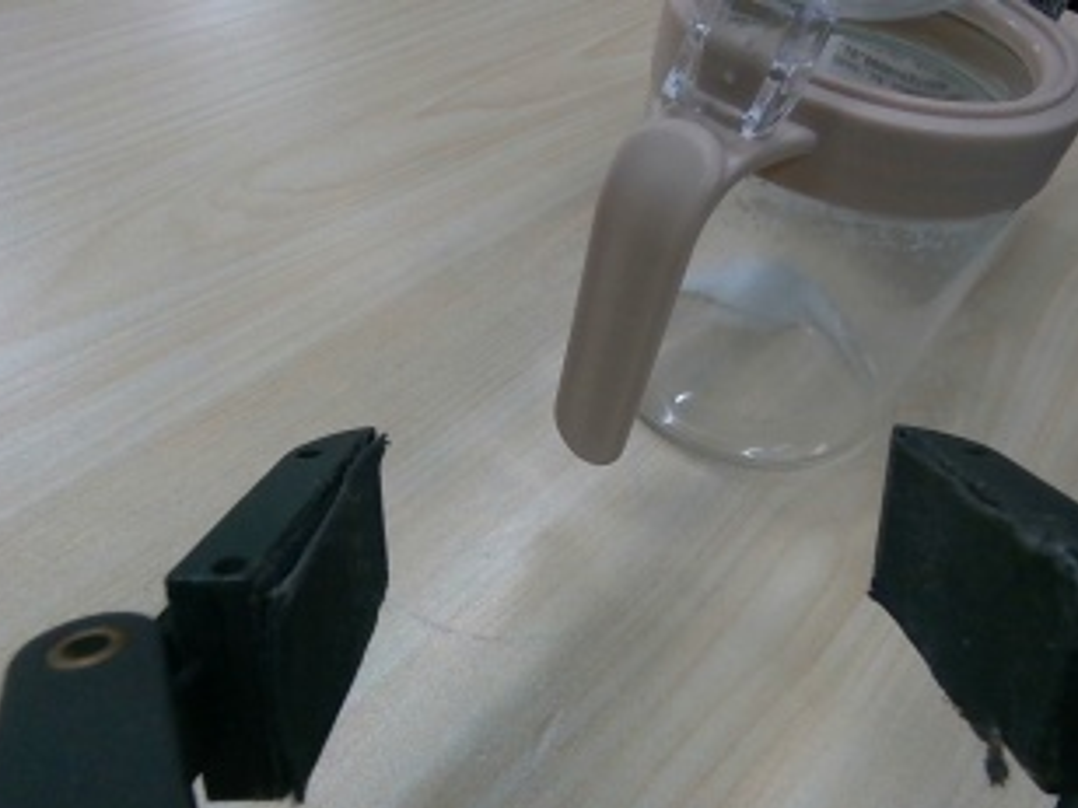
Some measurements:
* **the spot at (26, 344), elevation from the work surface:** 0 cm
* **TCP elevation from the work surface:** 6 cm
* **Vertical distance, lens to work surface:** 15 cm
